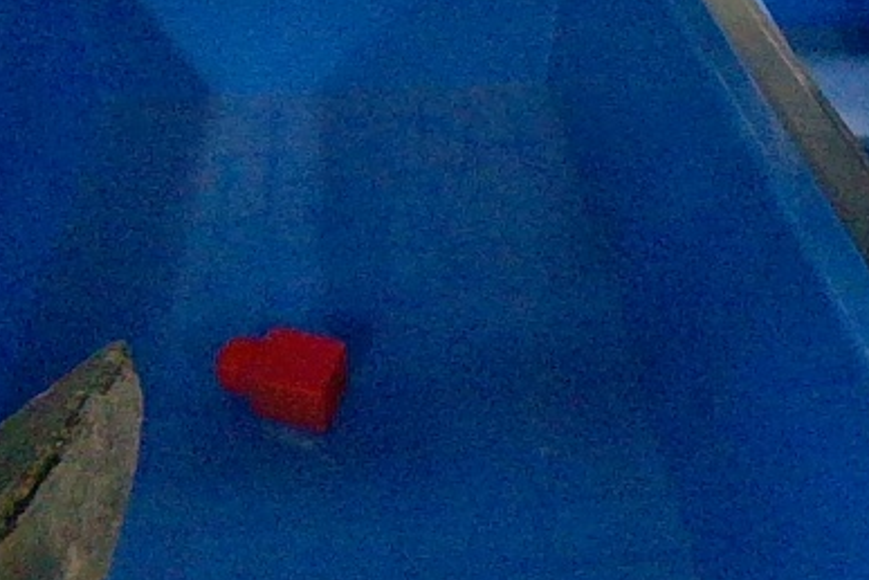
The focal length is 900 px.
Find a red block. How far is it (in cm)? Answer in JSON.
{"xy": [290, 372], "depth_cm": 41.1}
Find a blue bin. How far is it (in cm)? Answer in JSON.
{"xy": [414, 106], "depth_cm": 62.5}
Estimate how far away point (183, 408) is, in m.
0.435
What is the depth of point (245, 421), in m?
0.429
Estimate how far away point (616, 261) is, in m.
0.493
